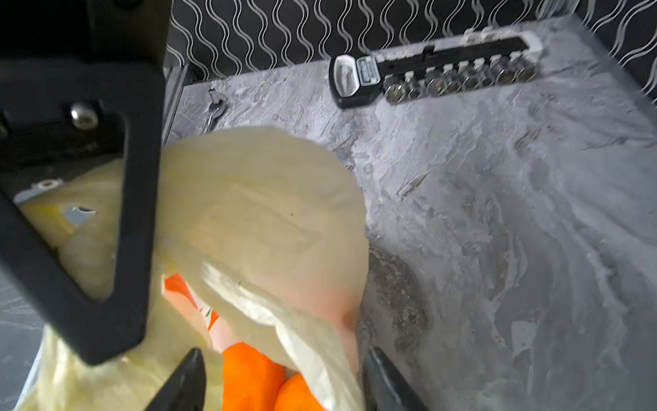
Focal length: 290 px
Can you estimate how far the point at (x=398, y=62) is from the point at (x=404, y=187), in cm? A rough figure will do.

23 centimetres

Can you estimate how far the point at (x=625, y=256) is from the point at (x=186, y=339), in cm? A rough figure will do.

44 centimetres

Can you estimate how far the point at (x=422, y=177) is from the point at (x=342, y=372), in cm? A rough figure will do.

36 centimetres

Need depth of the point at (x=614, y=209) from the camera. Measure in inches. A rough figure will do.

15 inches

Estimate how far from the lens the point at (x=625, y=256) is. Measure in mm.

357 millimetres

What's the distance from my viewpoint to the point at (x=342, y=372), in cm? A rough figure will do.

9 centimetres

